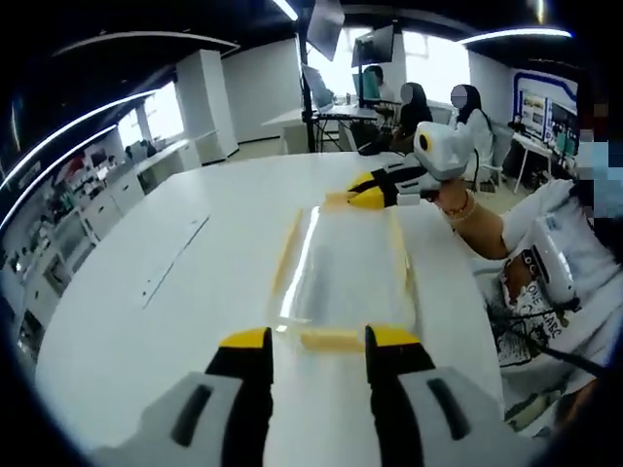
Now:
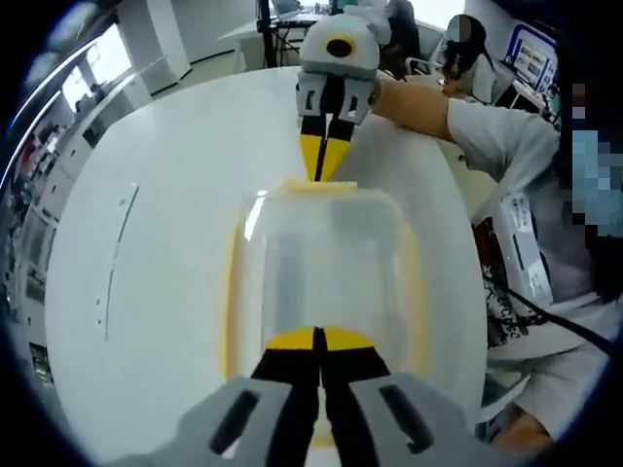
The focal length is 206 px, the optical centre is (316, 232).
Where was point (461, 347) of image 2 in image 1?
[466, 301]
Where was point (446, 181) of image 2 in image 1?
hidden
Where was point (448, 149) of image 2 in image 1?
hidden
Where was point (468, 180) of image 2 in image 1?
hidden
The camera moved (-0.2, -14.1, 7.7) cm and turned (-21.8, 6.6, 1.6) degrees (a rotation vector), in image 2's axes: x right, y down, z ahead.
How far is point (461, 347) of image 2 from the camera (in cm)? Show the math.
Match in image 1: (466, 301)
Lens distortion: too large to triangulate
Depth ~ 17.2 cm
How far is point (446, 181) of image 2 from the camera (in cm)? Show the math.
Match in image 1: hidden, so can't triangulate
Depth ~ 27.0 cm
